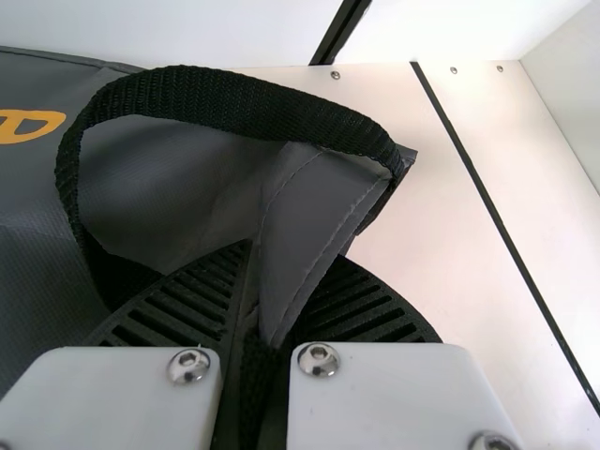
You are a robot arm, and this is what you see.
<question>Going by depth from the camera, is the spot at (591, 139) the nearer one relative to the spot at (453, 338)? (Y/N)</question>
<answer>N.</answer>
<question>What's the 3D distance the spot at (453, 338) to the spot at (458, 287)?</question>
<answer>Approx. 6.7 centimetres.</answer>
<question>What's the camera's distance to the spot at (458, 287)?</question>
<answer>Approx. 46.7 centimetres.</answer>
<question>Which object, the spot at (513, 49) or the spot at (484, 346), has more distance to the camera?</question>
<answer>The spot at (513, 49).</answer>
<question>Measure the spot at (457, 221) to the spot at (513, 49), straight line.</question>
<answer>Approx. 42.4 centimetres.</answer>
